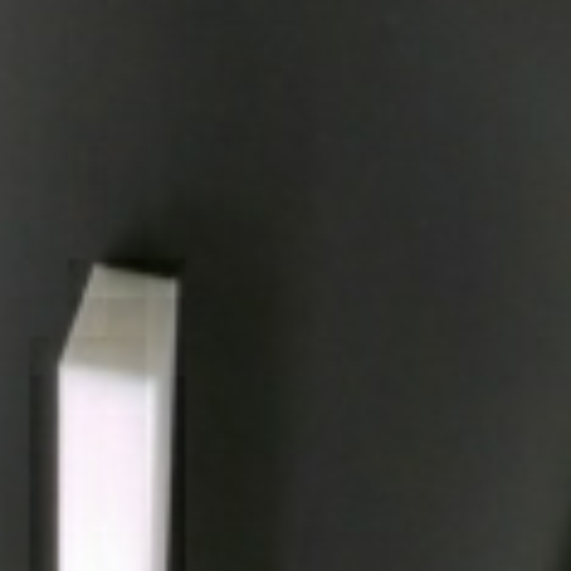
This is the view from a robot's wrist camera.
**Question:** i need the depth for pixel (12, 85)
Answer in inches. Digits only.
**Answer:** 7.1

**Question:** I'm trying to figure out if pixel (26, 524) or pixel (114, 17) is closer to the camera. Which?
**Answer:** pixel (114, 17)

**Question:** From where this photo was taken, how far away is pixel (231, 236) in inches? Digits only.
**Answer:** 7.3

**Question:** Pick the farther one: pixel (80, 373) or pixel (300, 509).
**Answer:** pixel (300, 509)

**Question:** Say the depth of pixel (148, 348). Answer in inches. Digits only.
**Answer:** 6.6

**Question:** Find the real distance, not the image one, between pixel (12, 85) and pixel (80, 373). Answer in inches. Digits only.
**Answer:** 1.8

